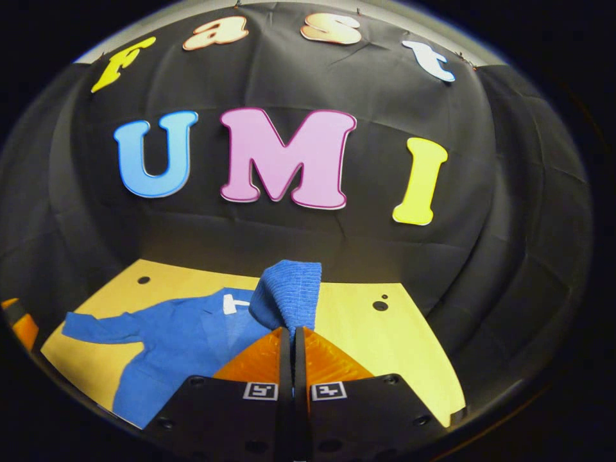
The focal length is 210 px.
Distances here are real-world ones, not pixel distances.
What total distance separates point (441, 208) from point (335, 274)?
0.465 m

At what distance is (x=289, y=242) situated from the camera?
65.0cm

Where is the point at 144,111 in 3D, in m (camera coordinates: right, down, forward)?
(-0.503, -0.447, 0.383)

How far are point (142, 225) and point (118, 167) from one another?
0.280 m

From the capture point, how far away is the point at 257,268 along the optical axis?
704 mm

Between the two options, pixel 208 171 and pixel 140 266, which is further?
pixel 140 266

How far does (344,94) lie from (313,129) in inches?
6.22

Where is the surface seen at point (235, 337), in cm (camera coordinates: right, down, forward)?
(-17.5, 30.1, 42.6)

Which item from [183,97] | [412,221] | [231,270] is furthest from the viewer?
[231,270]

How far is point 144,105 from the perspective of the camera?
372mm

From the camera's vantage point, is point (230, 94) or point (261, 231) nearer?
point (230, 94)

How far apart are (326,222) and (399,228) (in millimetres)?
245

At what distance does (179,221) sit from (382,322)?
0.750 metres

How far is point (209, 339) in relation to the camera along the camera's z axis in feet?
1.307

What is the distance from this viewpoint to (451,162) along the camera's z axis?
1.753 feet

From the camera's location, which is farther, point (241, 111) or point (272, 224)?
point (272, 224)

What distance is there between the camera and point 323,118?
0.472 metres

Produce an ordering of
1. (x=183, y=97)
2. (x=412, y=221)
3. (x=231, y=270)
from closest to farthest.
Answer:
(x=183, y=97) < (x=412, y=221) < (x=231, y=270)

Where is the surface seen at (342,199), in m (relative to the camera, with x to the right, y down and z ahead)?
(0.099, -0.101, 0.577)

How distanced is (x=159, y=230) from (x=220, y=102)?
0.538 meters

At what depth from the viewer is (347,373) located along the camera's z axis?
7.5 cm

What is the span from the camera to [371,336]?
1.561ft

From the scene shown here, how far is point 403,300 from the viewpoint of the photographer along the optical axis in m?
0.645
